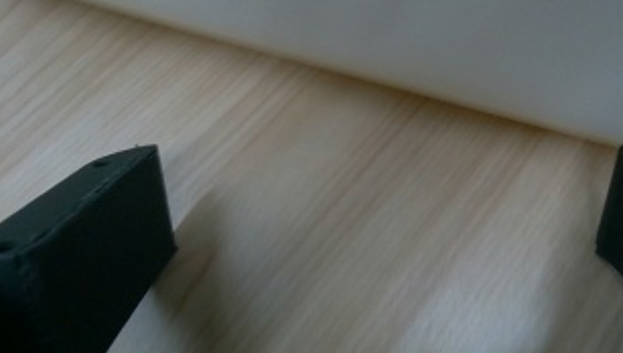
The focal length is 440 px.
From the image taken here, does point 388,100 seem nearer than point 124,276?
No

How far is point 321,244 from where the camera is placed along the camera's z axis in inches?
3.82

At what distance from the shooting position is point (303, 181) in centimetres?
10.3

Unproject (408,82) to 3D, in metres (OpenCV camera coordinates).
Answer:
(0.022, -0.021, 0.096)

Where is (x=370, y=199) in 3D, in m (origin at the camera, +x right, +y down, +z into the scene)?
(0.014, 0.005, 0.100)

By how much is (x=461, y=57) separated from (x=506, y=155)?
0.030m

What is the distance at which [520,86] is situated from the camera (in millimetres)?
84

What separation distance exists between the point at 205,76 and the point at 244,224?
4.1 centimetres

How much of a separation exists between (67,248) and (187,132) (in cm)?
5.2

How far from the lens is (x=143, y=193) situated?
0.078 metres

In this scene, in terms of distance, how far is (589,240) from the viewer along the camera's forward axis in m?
0.092

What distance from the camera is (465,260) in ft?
0.305

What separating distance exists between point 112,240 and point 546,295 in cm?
8.4

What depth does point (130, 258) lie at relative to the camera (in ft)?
0.243

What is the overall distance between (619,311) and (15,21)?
0.540 ft

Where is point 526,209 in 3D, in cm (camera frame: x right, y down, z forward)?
(4.9, 0.8, 9.6)

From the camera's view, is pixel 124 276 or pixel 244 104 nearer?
pixel 124 276

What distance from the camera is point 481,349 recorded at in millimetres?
86

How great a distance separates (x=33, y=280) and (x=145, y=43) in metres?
0.080

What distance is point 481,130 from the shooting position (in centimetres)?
10.4

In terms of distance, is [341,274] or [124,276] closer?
[124,276]
